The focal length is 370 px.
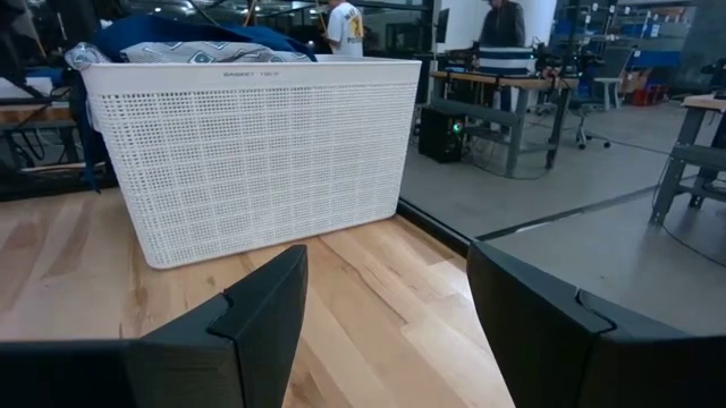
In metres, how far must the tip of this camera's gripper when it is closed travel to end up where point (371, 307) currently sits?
0.269

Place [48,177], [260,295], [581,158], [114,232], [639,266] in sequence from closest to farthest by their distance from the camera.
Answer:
1. [260,295]
2. [114,232]
3. [48,177]
4. [639,266]
5. [581,158]

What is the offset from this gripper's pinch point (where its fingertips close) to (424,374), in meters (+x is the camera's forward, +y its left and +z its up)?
(0.186, -0.040, -0.119)

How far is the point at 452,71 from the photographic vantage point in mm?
3433

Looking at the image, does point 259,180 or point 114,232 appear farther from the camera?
point 114,232

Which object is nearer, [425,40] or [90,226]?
[90,226]

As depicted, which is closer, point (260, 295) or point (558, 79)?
point (260, 295)

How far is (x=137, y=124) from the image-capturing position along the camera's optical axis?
0.328m

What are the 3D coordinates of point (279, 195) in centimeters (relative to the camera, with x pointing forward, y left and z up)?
(43.5, 9.7, 1.0)

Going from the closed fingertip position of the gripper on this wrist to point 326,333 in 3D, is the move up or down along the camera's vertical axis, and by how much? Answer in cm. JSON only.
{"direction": "down", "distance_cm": 9.9}

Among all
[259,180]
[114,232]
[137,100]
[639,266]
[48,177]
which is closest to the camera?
[137,100]

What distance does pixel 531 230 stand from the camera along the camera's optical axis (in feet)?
7.837

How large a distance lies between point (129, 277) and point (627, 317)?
0.456 meters

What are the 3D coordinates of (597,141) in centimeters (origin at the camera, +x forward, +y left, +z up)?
(448.7, -290.0, 77.4)

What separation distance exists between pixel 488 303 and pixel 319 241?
0.402m

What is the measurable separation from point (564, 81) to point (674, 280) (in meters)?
1.900

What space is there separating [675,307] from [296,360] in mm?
2094

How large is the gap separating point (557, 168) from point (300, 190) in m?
3.691

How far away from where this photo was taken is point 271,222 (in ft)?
1.468

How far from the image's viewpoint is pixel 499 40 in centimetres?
356.1

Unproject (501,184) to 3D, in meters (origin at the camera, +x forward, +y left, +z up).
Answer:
(3.152, -1.205, 0.170)

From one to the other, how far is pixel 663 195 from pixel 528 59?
150.4cm

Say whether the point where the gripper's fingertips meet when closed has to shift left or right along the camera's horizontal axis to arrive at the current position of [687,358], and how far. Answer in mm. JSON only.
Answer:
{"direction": "right", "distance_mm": 28}

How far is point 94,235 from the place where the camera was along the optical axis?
0.485m

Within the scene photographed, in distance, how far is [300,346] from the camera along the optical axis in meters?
0.319

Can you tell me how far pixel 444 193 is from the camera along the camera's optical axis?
2950 millimetres

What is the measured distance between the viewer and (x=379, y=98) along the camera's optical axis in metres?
0.438
